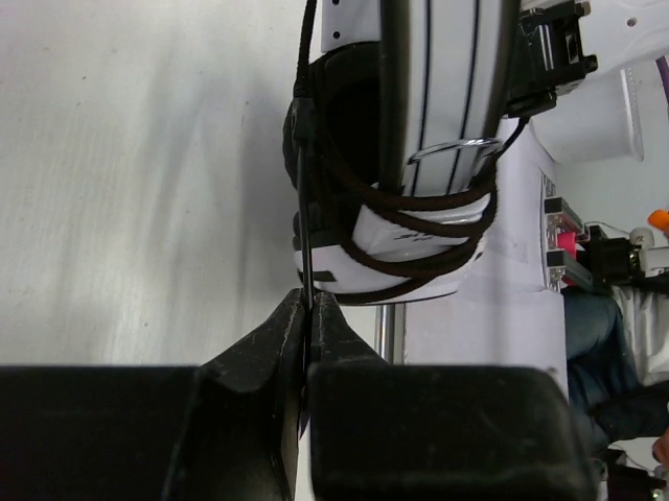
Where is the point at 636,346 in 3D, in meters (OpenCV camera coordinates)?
(0.778, 0.230, 1.020)

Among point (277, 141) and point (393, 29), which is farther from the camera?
point (277, 141)

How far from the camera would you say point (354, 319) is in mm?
329

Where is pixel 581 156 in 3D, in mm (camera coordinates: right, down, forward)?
(496, -192, 790)

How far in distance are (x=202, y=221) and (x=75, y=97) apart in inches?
3.35

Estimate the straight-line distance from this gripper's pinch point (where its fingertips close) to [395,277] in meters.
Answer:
0.043

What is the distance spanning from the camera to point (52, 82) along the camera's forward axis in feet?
0.606

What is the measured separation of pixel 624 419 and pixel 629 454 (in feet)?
0.324

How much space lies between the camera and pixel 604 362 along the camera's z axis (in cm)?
104.7

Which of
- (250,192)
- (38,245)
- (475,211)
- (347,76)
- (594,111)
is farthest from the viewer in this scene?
(594,111)

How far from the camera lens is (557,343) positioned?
0.783 m

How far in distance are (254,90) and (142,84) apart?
0.078m

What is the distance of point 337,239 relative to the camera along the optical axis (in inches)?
6.66

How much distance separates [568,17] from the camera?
0.351 meters

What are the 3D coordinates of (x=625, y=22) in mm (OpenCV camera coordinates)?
(250, -195, 341)

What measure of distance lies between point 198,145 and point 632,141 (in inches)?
30.05

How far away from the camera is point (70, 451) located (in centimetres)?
3.1

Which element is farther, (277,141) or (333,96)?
(277,141)

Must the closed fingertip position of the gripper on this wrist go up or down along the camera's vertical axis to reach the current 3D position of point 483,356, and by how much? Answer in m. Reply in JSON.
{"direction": "down", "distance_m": 0.112}

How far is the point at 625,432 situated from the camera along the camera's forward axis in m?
1.036

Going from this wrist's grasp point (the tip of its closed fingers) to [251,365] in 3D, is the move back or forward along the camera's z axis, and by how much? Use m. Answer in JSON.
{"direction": "back", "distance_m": 0.069}

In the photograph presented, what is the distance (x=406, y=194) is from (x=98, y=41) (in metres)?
0.176

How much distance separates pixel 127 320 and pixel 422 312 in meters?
0.286

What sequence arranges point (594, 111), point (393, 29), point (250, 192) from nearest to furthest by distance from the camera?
1. point (393, 29)
2. point (250, 192)
3. point (594, 111)

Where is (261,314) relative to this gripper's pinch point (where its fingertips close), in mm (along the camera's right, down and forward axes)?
(-36, 22, 112)

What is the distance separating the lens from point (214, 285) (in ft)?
0.781
